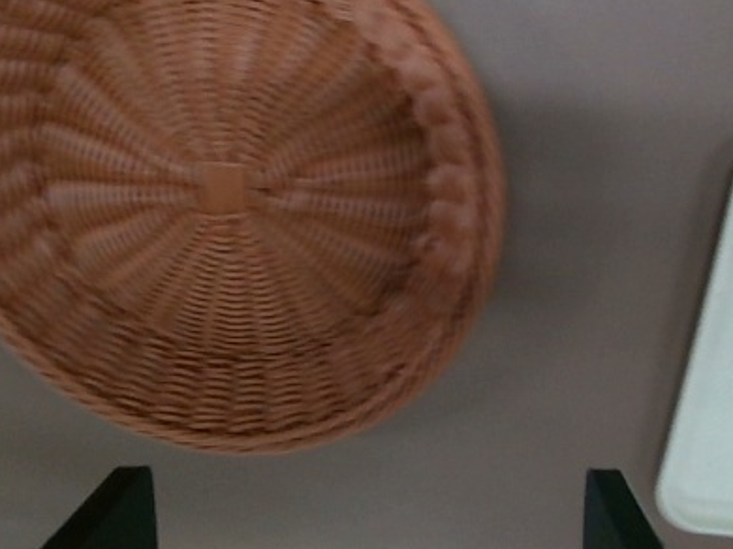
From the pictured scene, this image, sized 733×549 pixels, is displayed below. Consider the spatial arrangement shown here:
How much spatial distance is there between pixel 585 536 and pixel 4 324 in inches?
14.09

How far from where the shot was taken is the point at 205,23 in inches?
14.72

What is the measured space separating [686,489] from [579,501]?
0.07 m

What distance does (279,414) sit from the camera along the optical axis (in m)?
0.43

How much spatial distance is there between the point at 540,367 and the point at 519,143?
14.0 centimetres

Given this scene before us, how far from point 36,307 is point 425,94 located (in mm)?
247

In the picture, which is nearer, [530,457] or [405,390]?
[405,390]

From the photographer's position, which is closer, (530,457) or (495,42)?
(495,42)

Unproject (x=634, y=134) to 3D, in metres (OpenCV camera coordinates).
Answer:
(0.146, -0.076, 0.382)

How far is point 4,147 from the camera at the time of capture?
0.40 meters

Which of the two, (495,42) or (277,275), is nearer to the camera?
(495,42)

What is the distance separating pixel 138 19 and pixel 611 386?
1.115 feet

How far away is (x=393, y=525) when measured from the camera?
1.646ft

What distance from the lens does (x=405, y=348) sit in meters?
0.40

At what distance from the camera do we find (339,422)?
0.41 meters

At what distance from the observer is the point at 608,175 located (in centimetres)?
39.2

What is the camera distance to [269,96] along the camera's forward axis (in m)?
0.38

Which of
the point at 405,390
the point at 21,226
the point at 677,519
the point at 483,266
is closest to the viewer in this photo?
the point at 483,266

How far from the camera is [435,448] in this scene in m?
0.47

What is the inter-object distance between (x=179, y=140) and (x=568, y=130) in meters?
0.21

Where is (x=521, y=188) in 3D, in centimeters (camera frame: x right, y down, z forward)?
(8.7, -4.8, 40.1)

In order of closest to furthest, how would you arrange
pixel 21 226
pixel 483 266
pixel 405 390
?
pixel 483 266 → pixel 405 390 → pixel 21 226

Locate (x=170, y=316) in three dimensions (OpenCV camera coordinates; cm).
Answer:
(-11.5, 2.5, 44.4)
